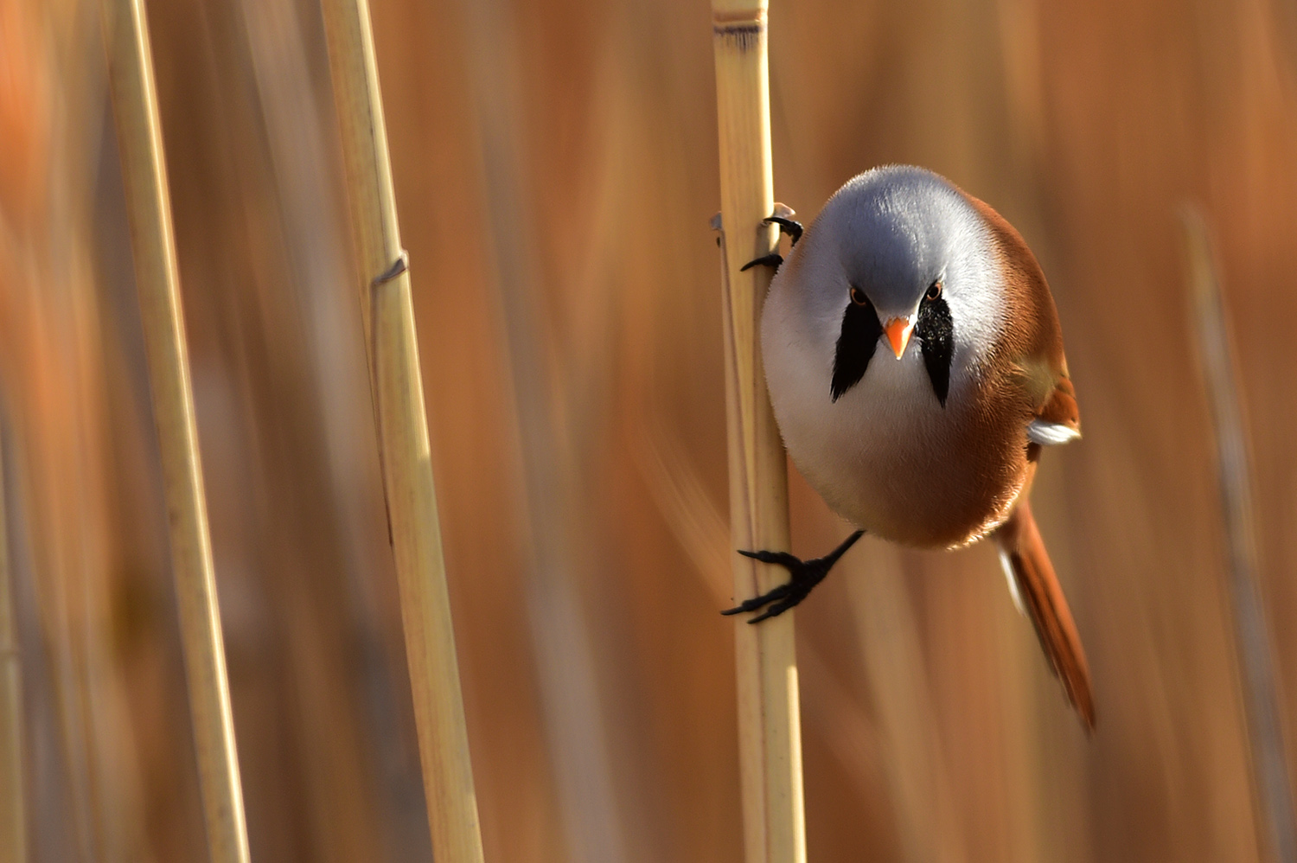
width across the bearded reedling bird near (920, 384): 52 millimetres
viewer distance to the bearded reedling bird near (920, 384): 282 millimetres
